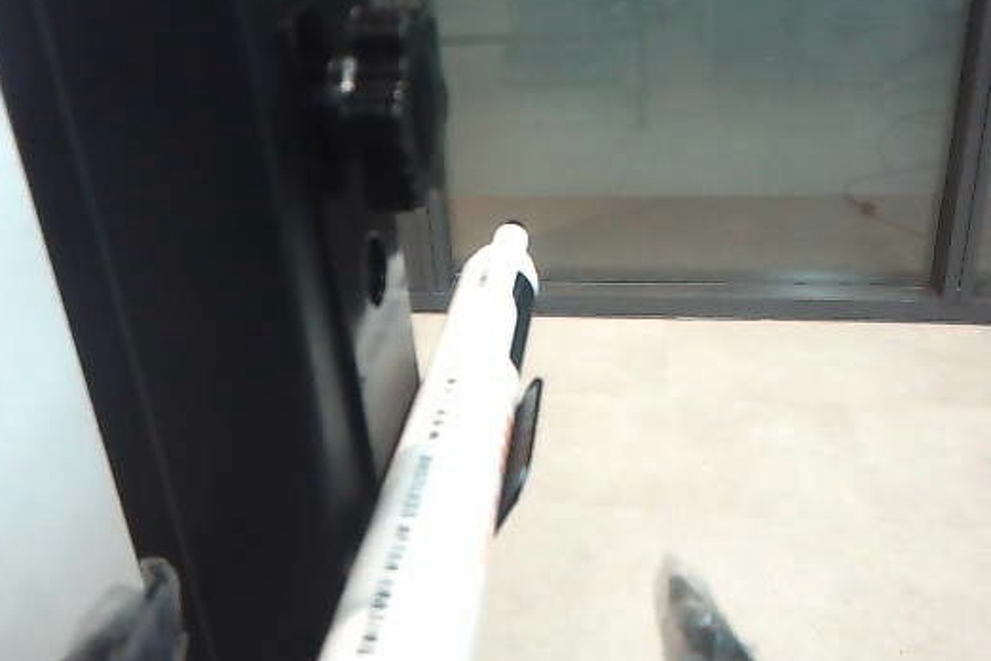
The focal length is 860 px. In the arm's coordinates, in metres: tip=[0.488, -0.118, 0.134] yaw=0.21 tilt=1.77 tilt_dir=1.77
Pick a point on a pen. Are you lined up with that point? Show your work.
Pen: at (435, 509)
Where the gripper would land, going straight down: (419, 593)
Gap right in the image ≈ 0.002 m
Gap up in the image ≈ 0.005 m
Image right, in the arm's axes = (cos(yaw), sin(yaw)) = (cos(0.21), sin(0.21)) = (0.978, 0.208)
Image up, in the arm's axes = (-sin(yaw), cos(yaw)) = (-0.208, 0.978)
Move = gap right × image right + gap up × image up = 0.002 × (0.978, 0.208) + 0.005 × (-0.208, 0.978) = (0.001, 0.005) m
Target = tip + move = (0.488, -0.118) + (0.001, 0.005) = (0.489, -0.113) m
Length of the move = √(0.001² + 0.005²) = 0.005 m
Lined up (within 0.02 m)? 0.005 < 0.02, so yes
